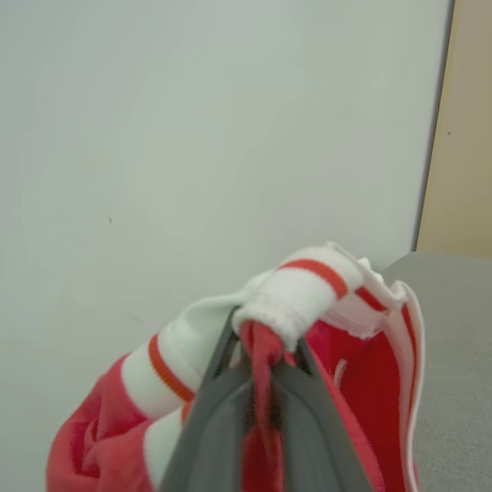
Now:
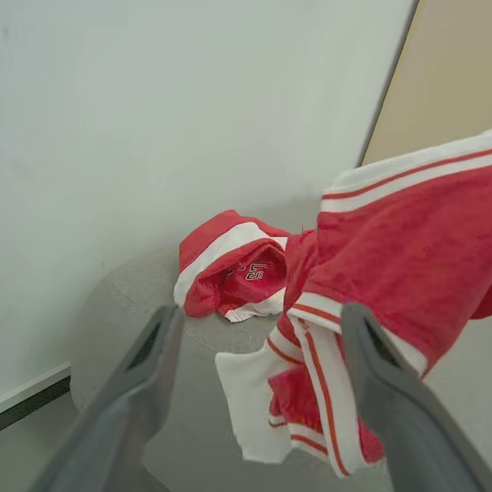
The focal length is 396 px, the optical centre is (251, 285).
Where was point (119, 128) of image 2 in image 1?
[201, 265]
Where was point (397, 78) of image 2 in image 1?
[441, 139]
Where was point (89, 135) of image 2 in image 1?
[179, 278]
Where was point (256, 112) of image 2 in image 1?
[312, 214]
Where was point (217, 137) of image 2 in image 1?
[281, 246]
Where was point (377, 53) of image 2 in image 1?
[415, 124]
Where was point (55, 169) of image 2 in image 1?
[156, 312]
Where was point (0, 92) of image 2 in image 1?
[113, 269]
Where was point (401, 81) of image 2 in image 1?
[445, 141]
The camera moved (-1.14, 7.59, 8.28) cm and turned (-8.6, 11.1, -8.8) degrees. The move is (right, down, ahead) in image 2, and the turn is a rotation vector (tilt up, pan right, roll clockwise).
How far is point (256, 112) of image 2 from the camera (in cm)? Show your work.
Same point in image 1: (312, 214)
Lens distortion: small
Corrected for the turn = (312, 214) rotated by (8.6, -11.1, 8.8) degrees = (251, 157)
Disparity in y = 157 - 112 = 45 px
Pixels from centre = 157 - 285 = -128 px
Depth = (focal length · move down - pixels from centre · move ahead) / disparity = (396 · 7.59 - (-128) · 8.28) / 45 = (3005.64 - (-1059.84)) / 45 = 4065.48 / 45 = 90.3 cm
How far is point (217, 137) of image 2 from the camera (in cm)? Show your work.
Same point in image 1: (281, 246)
Lens distortion: small
Corrected for the turn = (281, 246) rotated by (8.6, -11.1, 8.8) degrees = (214, 184)
Disparity in y = 184 - 137 = 47 px
Pixels from centre = 184 - 285 = -101 px
Depth = (focal length · move down - pixels from centre · move ahead) / disparity = (396 · 7.59 - (-101) · 8.28) / 47 = (3005.64 - (-836.28)) / 47 = 3841.92 / 47 = 81.7 cm
